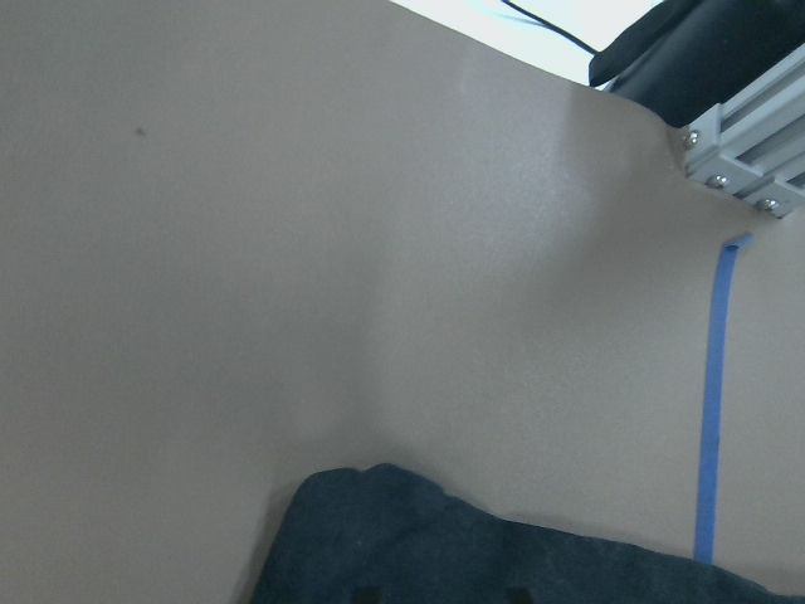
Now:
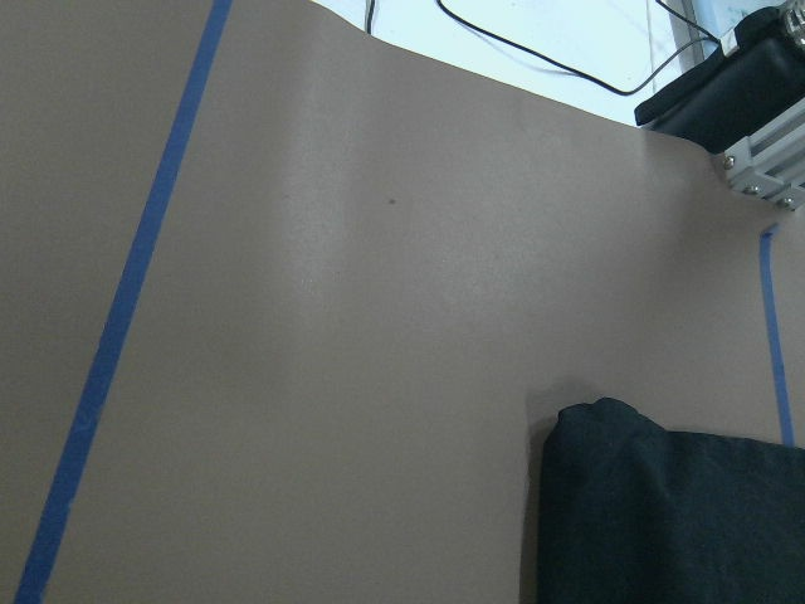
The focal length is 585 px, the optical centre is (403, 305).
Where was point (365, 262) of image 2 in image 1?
[69, 217]
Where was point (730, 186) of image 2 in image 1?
[687, 174]
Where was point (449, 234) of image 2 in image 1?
[225, 193]
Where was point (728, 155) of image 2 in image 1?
[692, 129]
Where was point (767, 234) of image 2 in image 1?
[732, 247]
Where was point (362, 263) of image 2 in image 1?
[65, 219]
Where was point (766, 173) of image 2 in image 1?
[738, 157]
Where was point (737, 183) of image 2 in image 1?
[698, 169]
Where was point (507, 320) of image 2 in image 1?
[286, 327]
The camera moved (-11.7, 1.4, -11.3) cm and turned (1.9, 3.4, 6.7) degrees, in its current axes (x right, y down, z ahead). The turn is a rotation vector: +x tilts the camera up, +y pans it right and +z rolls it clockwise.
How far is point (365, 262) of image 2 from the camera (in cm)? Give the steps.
Same point in image 1: (69, 217)
Lens distortion: small
With the camera's turn undone = (69, 217) rotated by (-1.9, -3.4, -6.7) degrees = (15, 277)
Parallax in x = 15 - 365 = -350 px
Pixels from centre = 15 - 403 = -388 px
Depth = (focal length × move right - pixels from centre × move ahead) / parallax = (585 × (-11.7) - (-388) × (-11.3)) / (-350) = (-6844.5 - 4384.4) / (-350) = -11228.9 / (-350) = 32.1 cm
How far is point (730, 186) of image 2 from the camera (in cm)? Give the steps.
Same point in image 1: (687, 174)
Lens distortion: small
With the camera's turn undone = (687, 174) rotated by (-1.9, -3.4, -6.7) degrees = (628, 168)
Parallax in x = 628 - 730 = -102 px
Pixels from centre = 628 - 403 = 225 px
Depth = (focal length × move right - pixels from centre × move ahead) / parallax = (585 × (-11.7) - 225 × (-11.3)) / (-102) = (-6844.5 - (-2542.5)) / (-102) = -4302 / (-102) = 42.2 cm
